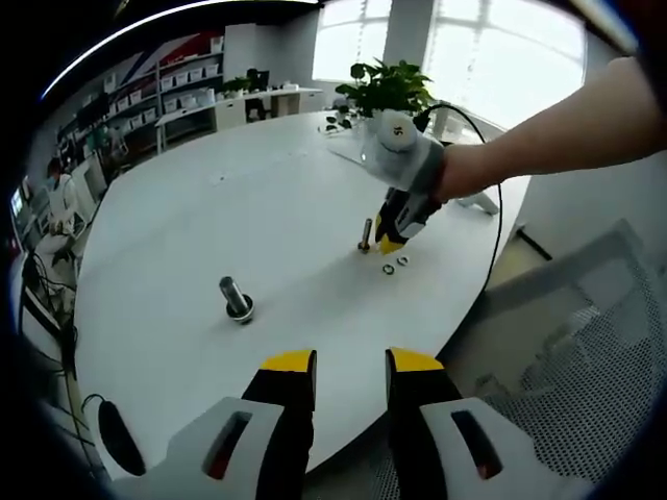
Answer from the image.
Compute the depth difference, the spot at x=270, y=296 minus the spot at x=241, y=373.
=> 7.6 cm
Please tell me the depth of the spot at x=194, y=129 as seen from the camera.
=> 347.1 cm
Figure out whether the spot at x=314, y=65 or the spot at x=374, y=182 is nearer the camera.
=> The spot at x=374, y=182
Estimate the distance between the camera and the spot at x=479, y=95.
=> 160.8 cm
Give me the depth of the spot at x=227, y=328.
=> 23.6 cm
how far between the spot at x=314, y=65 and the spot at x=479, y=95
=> 315.4 cm
